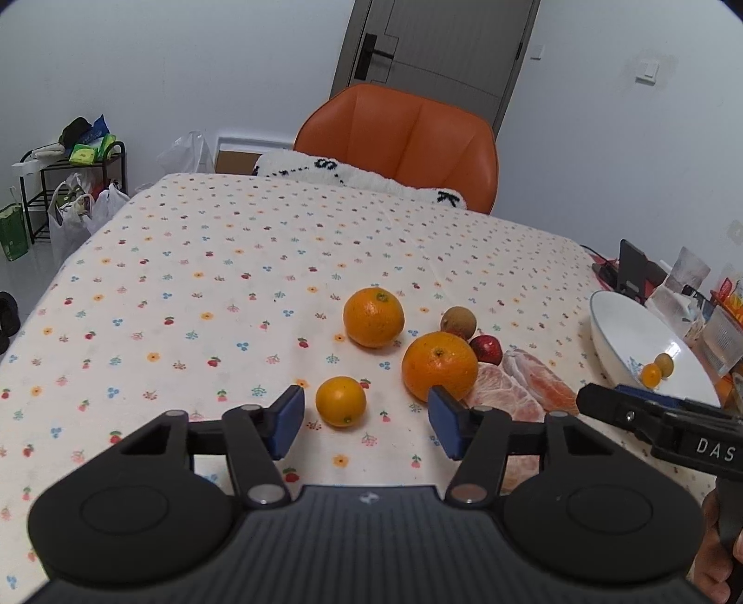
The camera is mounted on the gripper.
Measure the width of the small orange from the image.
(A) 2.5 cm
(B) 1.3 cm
A

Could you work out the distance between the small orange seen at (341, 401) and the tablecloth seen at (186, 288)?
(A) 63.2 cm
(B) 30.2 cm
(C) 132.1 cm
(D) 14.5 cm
D

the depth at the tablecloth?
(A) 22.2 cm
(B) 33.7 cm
A

